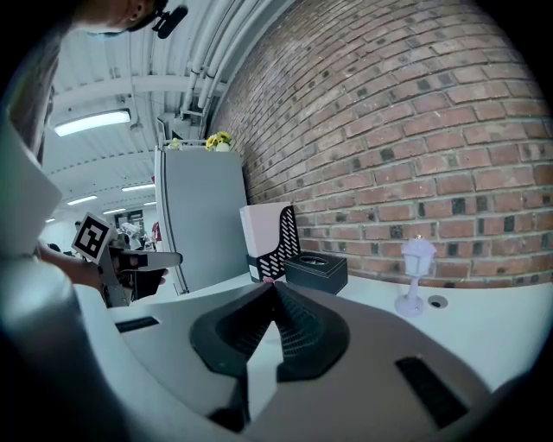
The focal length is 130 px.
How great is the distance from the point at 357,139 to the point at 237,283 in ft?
2.439

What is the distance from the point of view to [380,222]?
349mm

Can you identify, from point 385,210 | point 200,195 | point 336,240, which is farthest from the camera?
point 200,195

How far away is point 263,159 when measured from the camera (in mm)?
770

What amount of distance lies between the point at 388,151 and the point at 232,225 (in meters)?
0.844

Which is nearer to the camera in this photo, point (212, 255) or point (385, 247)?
point (385, 247)

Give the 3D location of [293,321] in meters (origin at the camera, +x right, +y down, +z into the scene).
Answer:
(0.011, 0.071, 0.075)

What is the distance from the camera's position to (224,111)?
4.022ft

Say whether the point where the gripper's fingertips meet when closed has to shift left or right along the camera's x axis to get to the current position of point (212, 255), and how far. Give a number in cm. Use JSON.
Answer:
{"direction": "left", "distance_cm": 37.4}

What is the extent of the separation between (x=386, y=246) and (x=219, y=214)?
83.2 cm

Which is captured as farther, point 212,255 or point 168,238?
point 212,255

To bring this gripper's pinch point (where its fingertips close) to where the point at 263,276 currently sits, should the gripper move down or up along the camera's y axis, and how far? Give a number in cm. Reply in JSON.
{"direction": "down", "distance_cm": 18.2}

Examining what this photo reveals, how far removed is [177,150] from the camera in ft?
2.008

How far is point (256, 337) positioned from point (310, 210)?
1.731 feet

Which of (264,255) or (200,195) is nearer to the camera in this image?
(264,255)

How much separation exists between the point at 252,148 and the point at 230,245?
68.8cm

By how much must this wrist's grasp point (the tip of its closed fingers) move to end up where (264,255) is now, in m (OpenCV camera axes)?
(-0.042, 0.098, 0.402)

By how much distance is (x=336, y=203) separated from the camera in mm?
464

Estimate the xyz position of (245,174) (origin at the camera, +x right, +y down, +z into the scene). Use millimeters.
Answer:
(-246, -346, 986)

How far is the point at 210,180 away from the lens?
0.740 metres

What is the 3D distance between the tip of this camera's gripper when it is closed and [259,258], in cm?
40.4

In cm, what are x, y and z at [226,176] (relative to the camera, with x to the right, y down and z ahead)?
(-33.2, -27.8, 80.8)

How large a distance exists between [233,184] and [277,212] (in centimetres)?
44.5

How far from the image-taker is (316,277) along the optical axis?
36.1 cm

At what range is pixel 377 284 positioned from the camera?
0.342 metres

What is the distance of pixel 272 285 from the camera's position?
101 millimetres

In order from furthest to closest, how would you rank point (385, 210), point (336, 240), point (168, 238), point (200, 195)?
point (200, 195), point (168, 238), point (336, 240), point (385, 210)
